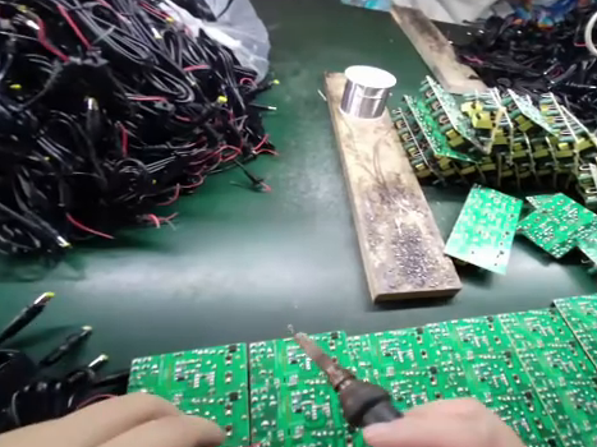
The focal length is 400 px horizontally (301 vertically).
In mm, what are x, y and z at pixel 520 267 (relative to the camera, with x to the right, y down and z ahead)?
(239, 65, 398)

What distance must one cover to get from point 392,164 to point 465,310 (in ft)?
0.76

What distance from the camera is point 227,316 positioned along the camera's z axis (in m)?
0.34

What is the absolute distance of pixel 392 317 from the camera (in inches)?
13.77

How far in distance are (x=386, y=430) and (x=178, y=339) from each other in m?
0.20

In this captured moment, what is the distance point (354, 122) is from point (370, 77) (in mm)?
77

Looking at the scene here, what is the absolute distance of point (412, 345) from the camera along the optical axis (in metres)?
0.30

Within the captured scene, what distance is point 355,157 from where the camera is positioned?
466 mm

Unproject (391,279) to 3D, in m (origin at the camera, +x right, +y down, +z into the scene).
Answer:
(0.081, 0.064, 0.342)

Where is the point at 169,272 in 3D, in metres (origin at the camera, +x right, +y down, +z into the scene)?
(-0.097, 0.051, 0.369)

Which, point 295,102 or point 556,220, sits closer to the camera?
point 556,220

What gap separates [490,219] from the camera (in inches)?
15.80

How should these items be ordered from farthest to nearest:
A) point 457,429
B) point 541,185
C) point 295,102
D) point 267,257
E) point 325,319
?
1. point 295,102
2. point 541,185
3. point 267,257
4. point 325,319
5. point 457,429

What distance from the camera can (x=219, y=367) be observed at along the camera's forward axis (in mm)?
288

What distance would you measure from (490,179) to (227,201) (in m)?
0.30

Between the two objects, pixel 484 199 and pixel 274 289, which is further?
pixel 484 199

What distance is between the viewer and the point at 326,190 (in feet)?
1.47

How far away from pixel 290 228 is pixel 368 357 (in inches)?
7.04

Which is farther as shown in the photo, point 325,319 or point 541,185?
point 541,185

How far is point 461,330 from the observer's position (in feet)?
1.00

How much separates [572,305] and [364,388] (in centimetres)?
25.1

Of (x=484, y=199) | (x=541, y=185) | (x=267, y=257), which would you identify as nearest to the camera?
(x=267, y=257)

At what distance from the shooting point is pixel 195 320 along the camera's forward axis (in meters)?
0.34
